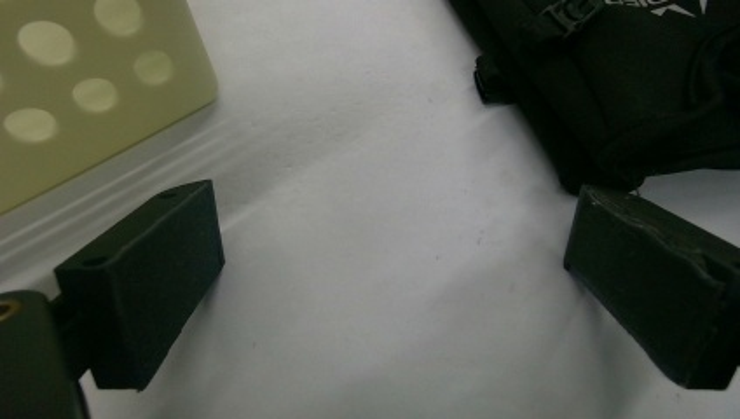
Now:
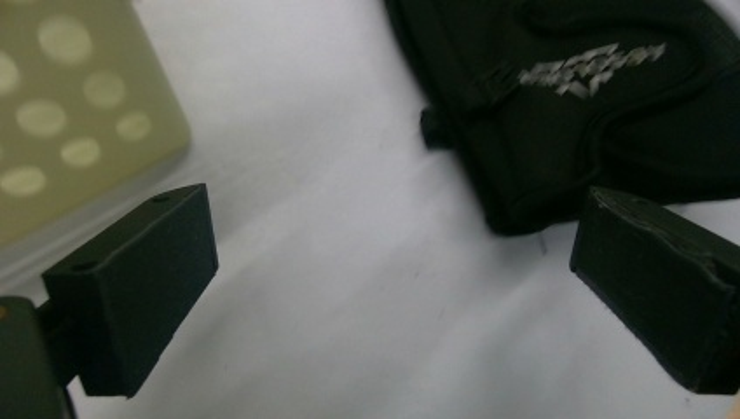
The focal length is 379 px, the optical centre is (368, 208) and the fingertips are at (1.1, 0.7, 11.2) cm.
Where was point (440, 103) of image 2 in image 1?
[499, 47]
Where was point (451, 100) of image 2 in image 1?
[514, 38]
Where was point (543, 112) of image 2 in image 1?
[637, 36]
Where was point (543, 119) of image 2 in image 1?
[637, 48]
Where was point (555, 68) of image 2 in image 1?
out of view
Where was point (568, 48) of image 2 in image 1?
out of view
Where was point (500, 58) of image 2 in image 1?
out of view
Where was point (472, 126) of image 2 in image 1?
[540, 65]
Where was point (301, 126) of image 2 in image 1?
[339, 82]
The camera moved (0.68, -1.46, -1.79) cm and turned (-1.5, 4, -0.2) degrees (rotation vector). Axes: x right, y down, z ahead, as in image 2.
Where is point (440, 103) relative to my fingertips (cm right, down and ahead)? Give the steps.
In image 1: (499, 47)
Lens distortion: small
Without the rotation = (499, 47) rotated by (1.5, -4, 0.2) degrees = (472, 39)
Parallax in y = 39 - 103 = -64 px
Pixels from centre = 39 - 208 = -169 px
Depth = (focal length * move down - pixels from centre * move ahead) / parallax = (379 * (-1.46) - (-169) * (-1.79)) / (-64) = (-553.34 - 302.51) / (-64) = -855.85 / (-64) = 13.4 cm
Right of the camera = (x - centre x) * depth / focal length = (440 - 368) * 13.4 / 379 = 2.5 cm
Down from the camera = (y - centre y) * depth / focal length = (103 - 208) * 13.4 / 379 = -3.7 cm
From the fingertips = (right, down, depth) - fingertips = (2.5, -3.7, 13.4) - (1.1, 0.7, 11.2) = (1.4, -4.4, 2.2) cm
Would the fingertips close on that exact spot? no
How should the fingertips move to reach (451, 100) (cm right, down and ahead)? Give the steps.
In image 1: (514, 38)
Lens distortion: small
Without the rotation = (514, 38) rotated by (1.5, -4, 0.2) degrees = (487, 31)
Parallax in y = 31 - 100 = -69 px
Pixels from centre = 31 - 208 = -177 px
Depth = (focal length * move down - pixels from centre * move ahead) / parallax = (379 * (-1.46) - (-177) * (-1.79)) / (-69) = (-553.34 - 316.83) / (-69) = -870.17 / (-69) = 12.6 cm
Right of the camera = (x - centre x) * depth / focal length = (451 - 368) * 12.6 / 379 = 2.8 cm
Down from the camera = (y - centre y) * depth / focal length = (100 - 208) * 12.6 / 379 = -3.6 cm
From the fingertips = (right, down, depth) - fingertips = (2.8, -3.6, 12.6) - (1.1, 0.7, 11.2) = (1.7, -4.3, 1.4) cm
Would the fingertips close on that exact spot? no
